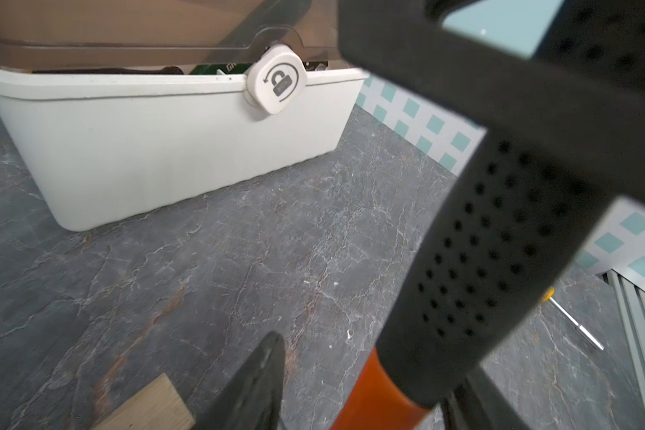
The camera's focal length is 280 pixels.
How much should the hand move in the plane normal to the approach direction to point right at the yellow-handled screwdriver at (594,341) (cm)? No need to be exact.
Right 30 cm and down 23 cm
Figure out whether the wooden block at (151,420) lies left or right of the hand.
Left
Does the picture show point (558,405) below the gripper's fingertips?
Yes
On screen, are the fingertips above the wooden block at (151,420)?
Yes
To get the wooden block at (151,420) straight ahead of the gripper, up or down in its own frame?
Down
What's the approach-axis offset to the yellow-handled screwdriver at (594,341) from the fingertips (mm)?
172 mm
